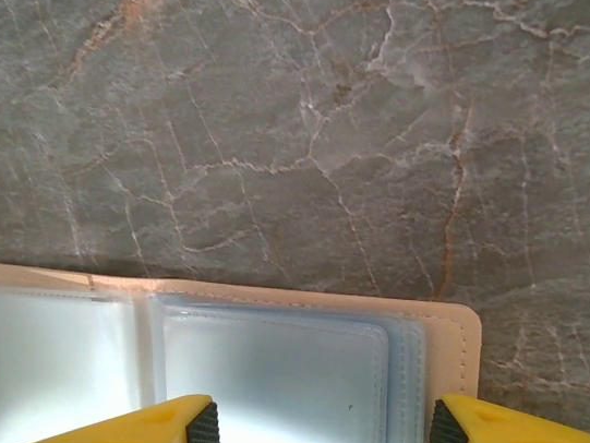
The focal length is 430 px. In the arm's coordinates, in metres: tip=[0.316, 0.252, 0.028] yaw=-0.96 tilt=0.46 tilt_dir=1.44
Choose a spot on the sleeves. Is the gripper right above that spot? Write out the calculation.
Sleeves: at (280, 387)
Where the gripper would land: (330, 404)
Error right in the image ≈ -0.013 m
Error up in the image ≈ 0.002 m
Image right, in the arm's axes = (cos(yaw), sin(yaw)) = (cos(-0.96), sin(-0.96)) = (0.574, -0.819)
Image up, in the arm's axes = (-sin(yaw), cos(yaw)) = (0.819, 0.574)
Move = error right * image right + error up * image up = -0.013 * (0.574, -0.819) + 0.002 * (0.819, 0.574) = (-0.006, 0.012) m
Target = tip + move = (0.316, 0.252) + (-0.006, 0.012) = (0.310, 0.264) m
Distance to move = sqrt((-0.006)^2 + 0.012^2) = 0.013 m
Lined up (within 0.02 m)? 0.013 < 0.02, so yes
